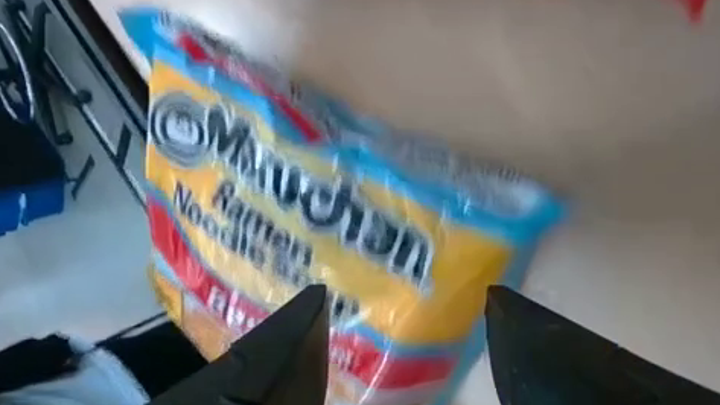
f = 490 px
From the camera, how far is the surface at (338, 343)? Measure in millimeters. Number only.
127

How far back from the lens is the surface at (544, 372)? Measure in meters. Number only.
0.079

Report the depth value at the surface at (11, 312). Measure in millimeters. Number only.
3062

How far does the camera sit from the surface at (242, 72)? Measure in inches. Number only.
4.9

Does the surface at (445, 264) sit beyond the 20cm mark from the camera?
No.

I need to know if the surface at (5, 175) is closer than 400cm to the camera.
Yes.

